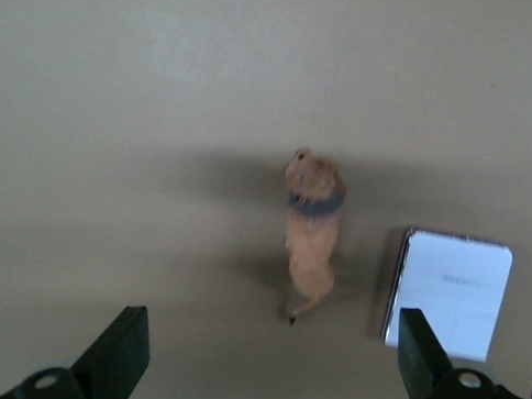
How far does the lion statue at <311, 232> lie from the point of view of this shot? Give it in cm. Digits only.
23.6
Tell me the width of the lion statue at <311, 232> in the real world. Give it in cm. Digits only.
3.0
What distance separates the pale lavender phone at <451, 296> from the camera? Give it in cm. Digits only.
29.9
